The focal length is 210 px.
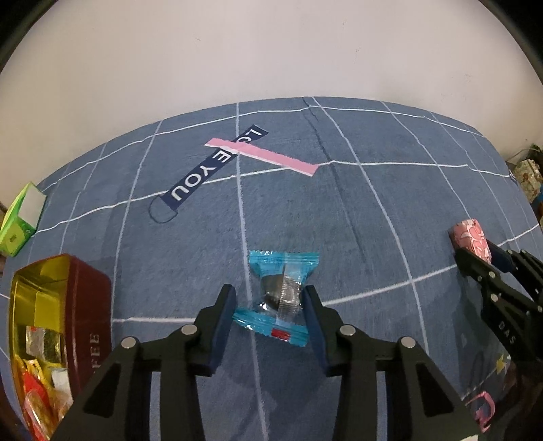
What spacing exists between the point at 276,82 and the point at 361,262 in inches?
11.03

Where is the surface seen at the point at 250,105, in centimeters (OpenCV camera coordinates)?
(-2.6, -19.1, 26.8)

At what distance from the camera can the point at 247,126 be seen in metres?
0.237

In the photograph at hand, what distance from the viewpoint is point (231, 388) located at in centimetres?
10.8

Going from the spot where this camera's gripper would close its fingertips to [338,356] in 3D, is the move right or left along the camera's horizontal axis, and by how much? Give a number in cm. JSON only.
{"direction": "right", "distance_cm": 2.6}

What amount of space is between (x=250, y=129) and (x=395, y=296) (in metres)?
0.235

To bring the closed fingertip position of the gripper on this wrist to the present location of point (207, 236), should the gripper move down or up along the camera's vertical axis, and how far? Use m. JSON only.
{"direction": "up", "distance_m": 0.032}

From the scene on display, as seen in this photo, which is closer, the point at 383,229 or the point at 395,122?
the point at 383,229

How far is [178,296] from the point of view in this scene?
0.141 metres

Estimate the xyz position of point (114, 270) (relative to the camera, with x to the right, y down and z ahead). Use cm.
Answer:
(-14.2, 3.5, 15.4)

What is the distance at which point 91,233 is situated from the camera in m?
0.176

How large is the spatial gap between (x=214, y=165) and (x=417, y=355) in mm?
222

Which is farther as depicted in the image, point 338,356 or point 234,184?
point 234,184

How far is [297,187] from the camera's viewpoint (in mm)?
181

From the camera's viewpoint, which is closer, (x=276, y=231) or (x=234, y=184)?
(x=276, y=231)

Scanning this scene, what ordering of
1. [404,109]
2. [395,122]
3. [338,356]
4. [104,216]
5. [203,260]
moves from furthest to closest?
[404,109]
[395,122]
[104,216]
[203,260]
[338,356]

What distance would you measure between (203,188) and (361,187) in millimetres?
150

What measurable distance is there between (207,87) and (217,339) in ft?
1.067

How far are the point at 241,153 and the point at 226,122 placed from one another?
78 mm

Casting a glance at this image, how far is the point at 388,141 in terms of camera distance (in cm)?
21.4

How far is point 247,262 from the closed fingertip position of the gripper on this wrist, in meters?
0.029

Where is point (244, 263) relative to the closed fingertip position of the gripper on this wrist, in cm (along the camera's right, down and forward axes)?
(-1.7, -1.3, 2.1)

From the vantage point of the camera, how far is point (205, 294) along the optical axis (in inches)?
5.57

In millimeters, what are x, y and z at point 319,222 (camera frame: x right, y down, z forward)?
(42, -9, 163)

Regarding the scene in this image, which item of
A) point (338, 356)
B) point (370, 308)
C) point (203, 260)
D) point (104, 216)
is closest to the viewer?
point (338, 356)

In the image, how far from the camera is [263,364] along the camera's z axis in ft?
0.379

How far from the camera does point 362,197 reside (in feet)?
0.568
